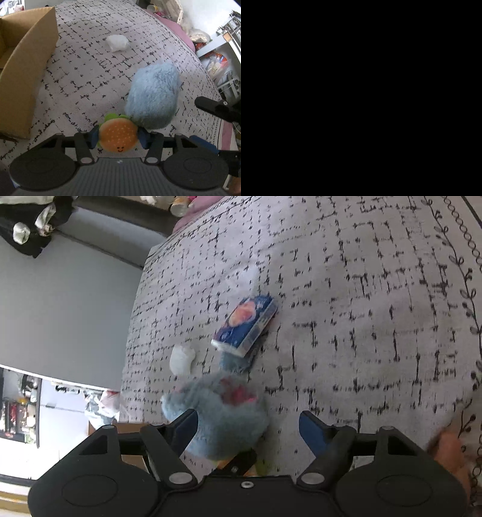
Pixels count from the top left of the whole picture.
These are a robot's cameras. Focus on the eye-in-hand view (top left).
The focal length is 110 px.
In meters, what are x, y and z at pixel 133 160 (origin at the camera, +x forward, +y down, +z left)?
(0.060, 0.036, -0.009)

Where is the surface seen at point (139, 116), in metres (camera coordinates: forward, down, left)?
(0.129, 0.018, -0.023)

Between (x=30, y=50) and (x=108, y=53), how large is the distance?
0.529 feet

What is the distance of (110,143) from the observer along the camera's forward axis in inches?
4.62

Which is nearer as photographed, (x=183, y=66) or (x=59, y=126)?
(x=59, y=126)

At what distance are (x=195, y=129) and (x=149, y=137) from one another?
8.14 inches

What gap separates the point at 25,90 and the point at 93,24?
251 mm

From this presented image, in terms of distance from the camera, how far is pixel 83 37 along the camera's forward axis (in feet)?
0.728

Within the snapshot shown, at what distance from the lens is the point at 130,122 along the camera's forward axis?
0.431 ft

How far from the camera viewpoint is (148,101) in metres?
0.120

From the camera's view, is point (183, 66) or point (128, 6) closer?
point (183, 66)

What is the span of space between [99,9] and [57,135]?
0.398 meters

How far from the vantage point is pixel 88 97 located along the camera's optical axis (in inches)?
6.68

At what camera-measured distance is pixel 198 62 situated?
0.362 meters

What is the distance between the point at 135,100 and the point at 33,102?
141mm

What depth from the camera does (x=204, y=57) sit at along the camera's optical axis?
0.656 metres

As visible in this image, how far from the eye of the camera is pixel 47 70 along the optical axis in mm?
169

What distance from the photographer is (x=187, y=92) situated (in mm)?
253

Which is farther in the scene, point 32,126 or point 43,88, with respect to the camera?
point 43,88

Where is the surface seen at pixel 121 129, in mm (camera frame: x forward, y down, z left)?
(121, 32, -3)

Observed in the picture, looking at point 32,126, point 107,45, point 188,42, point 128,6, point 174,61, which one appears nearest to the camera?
point 32,126

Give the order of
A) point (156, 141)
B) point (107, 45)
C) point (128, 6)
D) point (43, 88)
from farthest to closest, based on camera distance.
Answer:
point (128, 6) > point (107, 45) > point (43, 88) > point (156, 141)

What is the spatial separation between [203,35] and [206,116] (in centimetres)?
49.9
